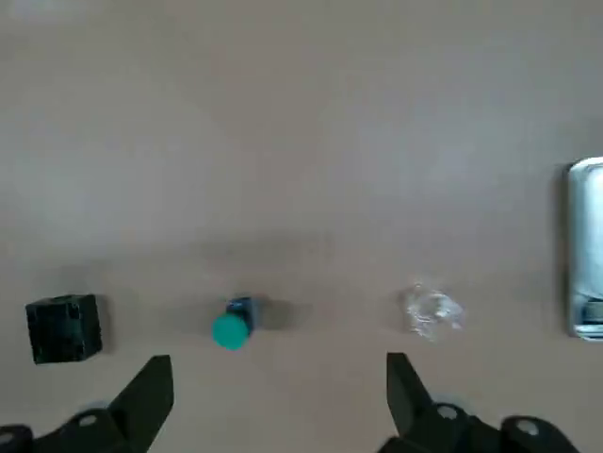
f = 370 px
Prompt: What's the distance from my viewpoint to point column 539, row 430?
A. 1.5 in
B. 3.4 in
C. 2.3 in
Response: B

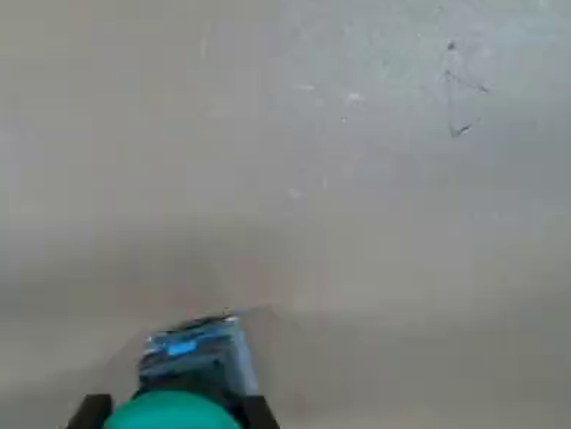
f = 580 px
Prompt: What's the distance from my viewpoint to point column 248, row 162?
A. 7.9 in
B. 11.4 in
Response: A

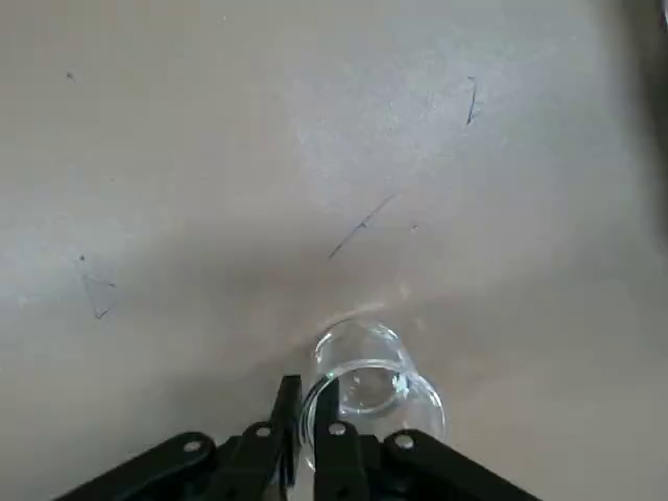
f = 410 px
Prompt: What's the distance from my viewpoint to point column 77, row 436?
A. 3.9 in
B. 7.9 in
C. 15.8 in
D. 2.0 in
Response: B

